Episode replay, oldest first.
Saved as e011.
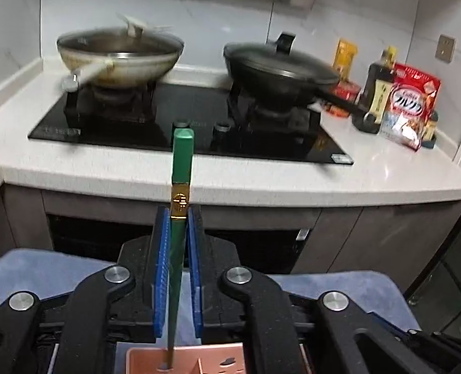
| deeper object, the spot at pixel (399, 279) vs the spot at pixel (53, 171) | spot at pixel (399, 279) |
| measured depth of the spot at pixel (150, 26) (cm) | 88.8 |
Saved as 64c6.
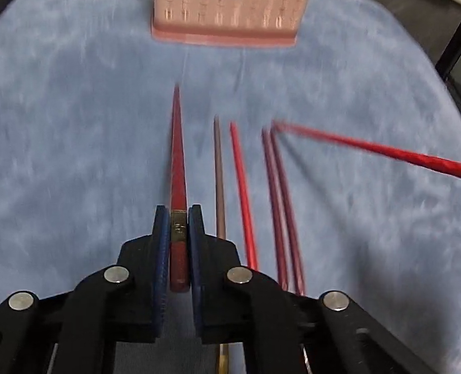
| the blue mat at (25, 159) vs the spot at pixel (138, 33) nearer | blue mat at (25, 159) |
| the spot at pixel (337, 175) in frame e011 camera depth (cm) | 68.8 |
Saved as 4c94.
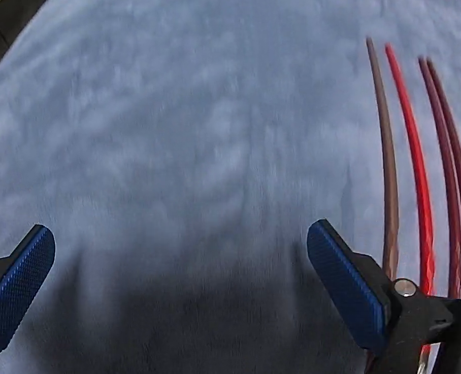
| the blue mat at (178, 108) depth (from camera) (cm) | 17.5 |
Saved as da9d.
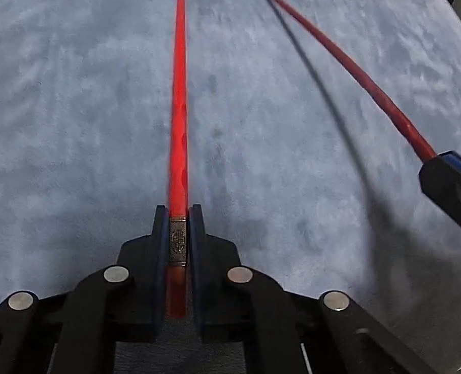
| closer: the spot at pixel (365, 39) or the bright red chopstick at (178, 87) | bright red chopstick at (178, 87) |
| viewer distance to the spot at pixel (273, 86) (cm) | 18.6 |
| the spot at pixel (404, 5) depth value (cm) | 26.8 |
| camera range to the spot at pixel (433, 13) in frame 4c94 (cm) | 22.1 |
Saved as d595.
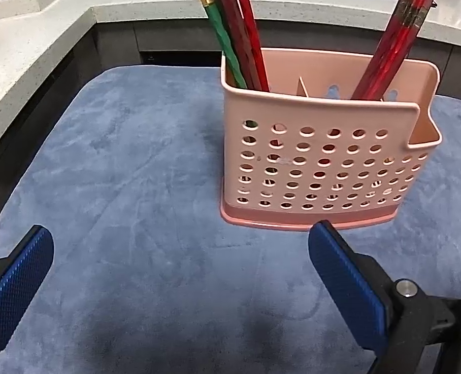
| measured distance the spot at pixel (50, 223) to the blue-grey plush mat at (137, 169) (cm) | 11.1 |
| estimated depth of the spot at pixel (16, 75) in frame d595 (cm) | 34.5 |
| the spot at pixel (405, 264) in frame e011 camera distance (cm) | 94.0 |
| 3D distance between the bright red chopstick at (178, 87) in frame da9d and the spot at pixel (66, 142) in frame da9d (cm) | 7.0 |
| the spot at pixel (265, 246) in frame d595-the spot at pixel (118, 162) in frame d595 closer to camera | spot at pixel (265, 246) in frame d595 |
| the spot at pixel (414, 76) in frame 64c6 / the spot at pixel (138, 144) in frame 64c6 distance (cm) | 40.9 |
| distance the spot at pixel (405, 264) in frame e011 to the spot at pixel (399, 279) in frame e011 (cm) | 10.1 |
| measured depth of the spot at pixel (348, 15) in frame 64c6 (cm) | 45.1 |
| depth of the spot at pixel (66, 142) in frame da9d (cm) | 14.7 |
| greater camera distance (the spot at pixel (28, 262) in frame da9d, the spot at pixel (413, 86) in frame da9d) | spot at pixel (413, 86) in frame da9d |
